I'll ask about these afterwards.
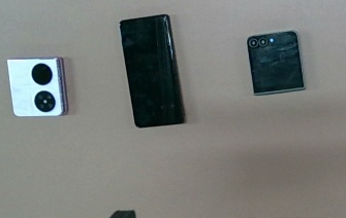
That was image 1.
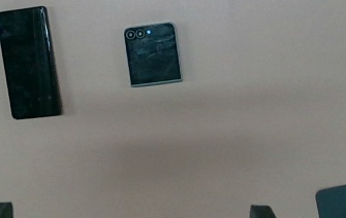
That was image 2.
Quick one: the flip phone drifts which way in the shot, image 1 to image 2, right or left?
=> left
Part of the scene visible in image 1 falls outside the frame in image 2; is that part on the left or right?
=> left
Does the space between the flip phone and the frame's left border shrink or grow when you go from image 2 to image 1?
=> grow
